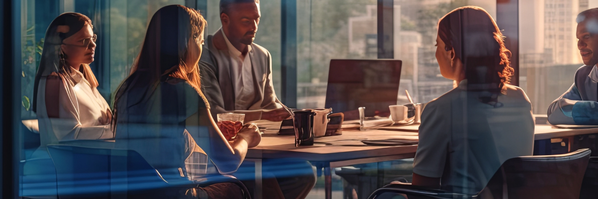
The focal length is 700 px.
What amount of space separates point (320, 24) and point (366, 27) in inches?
8.2

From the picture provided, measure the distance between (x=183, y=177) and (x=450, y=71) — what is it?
3.09ft

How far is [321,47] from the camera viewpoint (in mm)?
2505

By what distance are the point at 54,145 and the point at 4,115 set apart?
632 mm

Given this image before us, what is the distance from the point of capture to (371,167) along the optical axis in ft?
7.88

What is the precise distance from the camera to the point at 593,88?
2418 mm

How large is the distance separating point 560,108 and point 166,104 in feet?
4.28

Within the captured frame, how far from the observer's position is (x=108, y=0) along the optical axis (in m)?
2.94

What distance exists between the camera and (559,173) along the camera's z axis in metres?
1.86

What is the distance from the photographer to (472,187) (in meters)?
2.12

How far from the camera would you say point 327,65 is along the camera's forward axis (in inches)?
98.4

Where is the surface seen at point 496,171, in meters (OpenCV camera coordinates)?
(0.58, 0.21, 2.04)

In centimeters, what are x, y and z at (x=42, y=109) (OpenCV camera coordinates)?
(-111, 4, 307)

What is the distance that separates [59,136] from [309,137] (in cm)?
102

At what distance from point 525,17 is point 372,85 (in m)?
0.56

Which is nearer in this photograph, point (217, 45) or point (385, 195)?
point (385, 195)

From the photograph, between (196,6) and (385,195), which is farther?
(196,6)

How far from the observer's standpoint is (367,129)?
9.07 feet

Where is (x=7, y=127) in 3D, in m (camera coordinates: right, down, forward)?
(-1.34, 0.13, 3.27)

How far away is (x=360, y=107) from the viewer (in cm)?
270

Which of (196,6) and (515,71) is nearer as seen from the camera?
(515,71)
